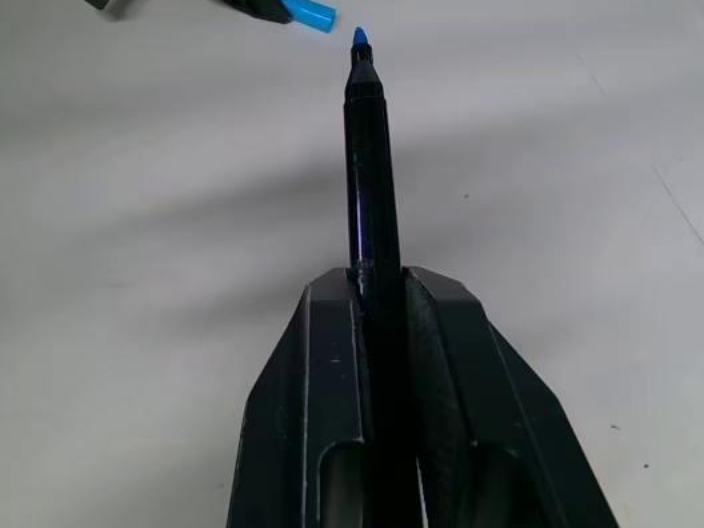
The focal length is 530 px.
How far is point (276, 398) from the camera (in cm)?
6.4
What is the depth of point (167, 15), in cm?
26.9
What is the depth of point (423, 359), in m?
0.077
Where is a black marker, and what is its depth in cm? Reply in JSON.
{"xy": [370, 160], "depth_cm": 10.5}
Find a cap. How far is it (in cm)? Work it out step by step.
Location: (307, 10)
Endpoints: (285, 4), (333, 22)
Size in the image = sqrt((333 - 285)^2 + (22 - 4)^2) = 51 px
Real size ≈ 2.7 cm
Depth = focal length * real size / size in the image = 530 * 2.7 / 51 = 28.1 cm
